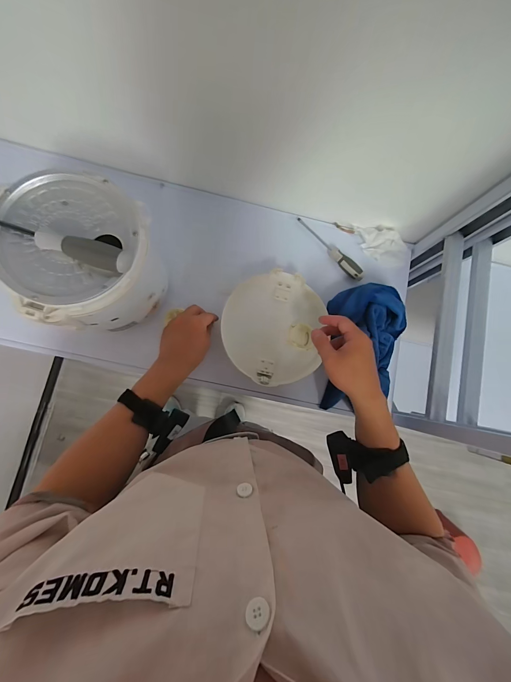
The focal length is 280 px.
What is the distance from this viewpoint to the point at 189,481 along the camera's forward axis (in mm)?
293

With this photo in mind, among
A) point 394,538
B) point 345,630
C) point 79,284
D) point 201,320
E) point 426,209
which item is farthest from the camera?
point 426,209

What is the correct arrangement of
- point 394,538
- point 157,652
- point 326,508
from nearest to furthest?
point 157,652 → point 394,538 → point 326,508

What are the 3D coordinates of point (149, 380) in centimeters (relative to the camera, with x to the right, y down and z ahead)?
(-16.1, 6.0, 43.4)

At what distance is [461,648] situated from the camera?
19.4cm

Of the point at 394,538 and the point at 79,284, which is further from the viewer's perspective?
the point at 79,284

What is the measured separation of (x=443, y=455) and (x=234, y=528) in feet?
5.74

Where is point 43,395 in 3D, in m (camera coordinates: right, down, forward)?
(-0.987, 0.254, 1.324)

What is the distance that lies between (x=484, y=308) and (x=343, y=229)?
31.6cm

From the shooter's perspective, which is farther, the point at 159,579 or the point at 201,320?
the point at 201,320

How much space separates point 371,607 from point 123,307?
480mm

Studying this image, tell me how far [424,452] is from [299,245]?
1537 millimetres

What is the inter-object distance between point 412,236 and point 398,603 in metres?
0.64

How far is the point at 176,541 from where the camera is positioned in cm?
21.2

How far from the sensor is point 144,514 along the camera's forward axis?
0.24 meters

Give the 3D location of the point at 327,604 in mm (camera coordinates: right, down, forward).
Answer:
(47, 173, 187)

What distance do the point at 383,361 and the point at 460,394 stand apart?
137 millimetres

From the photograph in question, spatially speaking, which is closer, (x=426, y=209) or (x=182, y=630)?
(x=182, y=630)

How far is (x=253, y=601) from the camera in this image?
0.576 feet

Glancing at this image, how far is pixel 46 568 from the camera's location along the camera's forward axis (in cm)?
19.0

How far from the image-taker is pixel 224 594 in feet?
0.59

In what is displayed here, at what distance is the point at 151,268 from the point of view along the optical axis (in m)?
0.53

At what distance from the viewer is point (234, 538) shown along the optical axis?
0.22m
